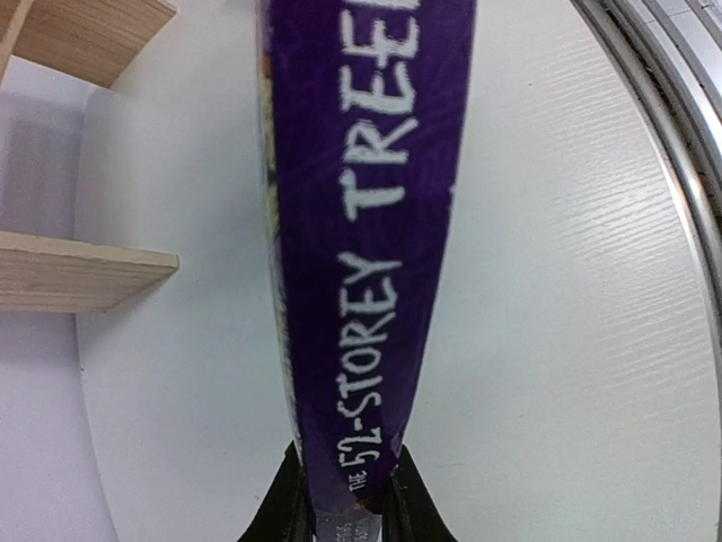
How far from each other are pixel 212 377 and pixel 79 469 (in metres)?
0.389

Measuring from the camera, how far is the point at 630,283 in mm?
164

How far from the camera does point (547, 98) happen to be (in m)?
0.192

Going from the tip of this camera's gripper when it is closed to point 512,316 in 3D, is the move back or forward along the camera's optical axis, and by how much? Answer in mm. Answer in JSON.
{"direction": "forward", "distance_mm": 103}

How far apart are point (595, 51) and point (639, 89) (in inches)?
1.43

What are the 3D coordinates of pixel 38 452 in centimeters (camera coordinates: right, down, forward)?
(-45.9, 27.5, 38.8)

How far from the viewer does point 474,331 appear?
0.206m

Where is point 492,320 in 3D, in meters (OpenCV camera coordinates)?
(0.078, 0.030, 0.201)

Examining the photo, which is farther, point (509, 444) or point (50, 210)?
point (50, 210)

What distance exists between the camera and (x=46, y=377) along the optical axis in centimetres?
44.2

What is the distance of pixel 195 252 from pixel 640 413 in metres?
0.358

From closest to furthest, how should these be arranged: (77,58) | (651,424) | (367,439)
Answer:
(367,439), (651,424), (77,58)

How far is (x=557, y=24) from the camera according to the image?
18.9cm

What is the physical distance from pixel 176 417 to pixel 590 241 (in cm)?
37.7

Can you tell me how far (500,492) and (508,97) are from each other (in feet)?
0.769

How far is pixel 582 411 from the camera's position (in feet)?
0.556

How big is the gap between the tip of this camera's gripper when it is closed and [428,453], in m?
0.140

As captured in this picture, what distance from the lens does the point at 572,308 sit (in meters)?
0.179

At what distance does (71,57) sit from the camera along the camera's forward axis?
0.421 m

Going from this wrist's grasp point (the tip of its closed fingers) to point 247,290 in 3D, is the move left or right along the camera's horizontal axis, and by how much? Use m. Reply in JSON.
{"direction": "left", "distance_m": 0.081}

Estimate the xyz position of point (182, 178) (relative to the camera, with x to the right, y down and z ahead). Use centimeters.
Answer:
(-17.1, -8.7, 35.9)

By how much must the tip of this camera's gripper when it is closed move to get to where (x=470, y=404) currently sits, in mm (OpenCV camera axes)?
(69, 27, 109)

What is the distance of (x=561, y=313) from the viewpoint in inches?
7.17

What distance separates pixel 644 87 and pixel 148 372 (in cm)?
49.1

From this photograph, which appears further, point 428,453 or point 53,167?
point 53,167

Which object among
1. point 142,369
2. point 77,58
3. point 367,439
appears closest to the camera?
point 367,439

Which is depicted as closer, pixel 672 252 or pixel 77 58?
pixel 672 252
